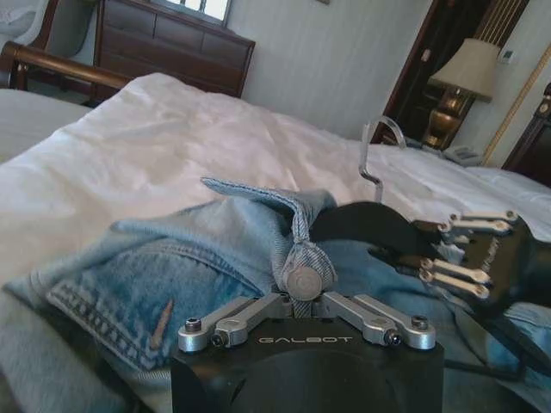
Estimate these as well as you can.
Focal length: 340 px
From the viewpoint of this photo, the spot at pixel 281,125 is 1.30 m away.
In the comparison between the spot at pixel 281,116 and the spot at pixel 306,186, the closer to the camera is the spot at pixel 306,186.
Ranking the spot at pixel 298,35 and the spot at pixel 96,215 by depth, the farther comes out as the spot at pixel 298,35.
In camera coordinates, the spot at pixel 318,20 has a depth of 3.13 m.
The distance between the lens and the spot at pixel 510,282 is 0.25 m.
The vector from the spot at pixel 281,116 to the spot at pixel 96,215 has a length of 1.11 m.
